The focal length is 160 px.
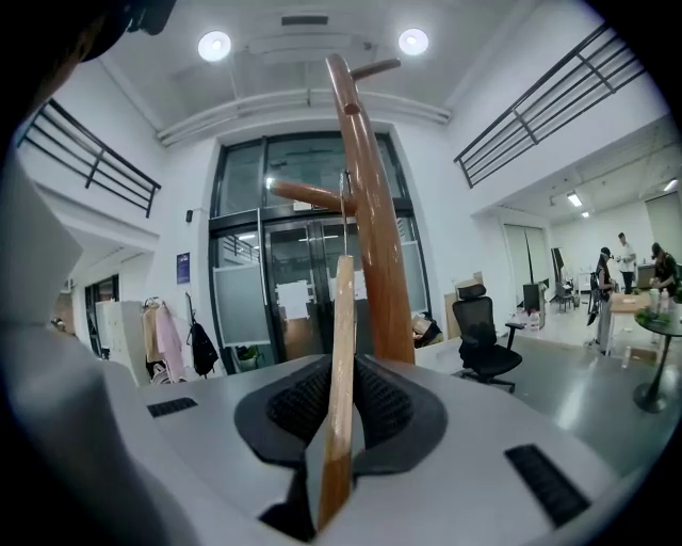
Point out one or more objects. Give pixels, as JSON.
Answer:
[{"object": "peg", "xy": [310, 196]}, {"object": "hanger", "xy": [342, 351]}]

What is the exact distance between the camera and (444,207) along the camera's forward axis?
102.02 inches

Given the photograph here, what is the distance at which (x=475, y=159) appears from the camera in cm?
229.4

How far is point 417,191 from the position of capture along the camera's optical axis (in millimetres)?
2575

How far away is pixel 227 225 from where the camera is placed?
2.31 m

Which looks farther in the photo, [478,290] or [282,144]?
[282,144]

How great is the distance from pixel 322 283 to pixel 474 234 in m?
3.09

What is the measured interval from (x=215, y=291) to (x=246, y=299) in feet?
1.94

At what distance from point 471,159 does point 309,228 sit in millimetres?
3610

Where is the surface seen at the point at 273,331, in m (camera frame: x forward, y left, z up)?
(2.298, 1.100, -0.870)

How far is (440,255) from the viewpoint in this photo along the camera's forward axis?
2.49m

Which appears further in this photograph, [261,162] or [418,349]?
[261,162]

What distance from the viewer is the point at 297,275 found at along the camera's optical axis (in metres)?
2.46

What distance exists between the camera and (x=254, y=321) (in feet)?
7.66

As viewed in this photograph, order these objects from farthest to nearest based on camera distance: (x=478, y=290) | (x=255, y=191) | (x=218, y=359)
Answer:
(x=255, y=191) > (x=218, y=359) > (x=478, y=290)

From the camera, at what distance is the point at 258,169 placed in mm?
2598

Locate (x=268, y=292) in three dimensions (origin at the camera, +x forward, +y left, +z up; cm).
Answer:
(235.2, 118.7, -27.6)

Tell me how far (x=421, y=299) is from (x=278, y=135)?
174.49 inches
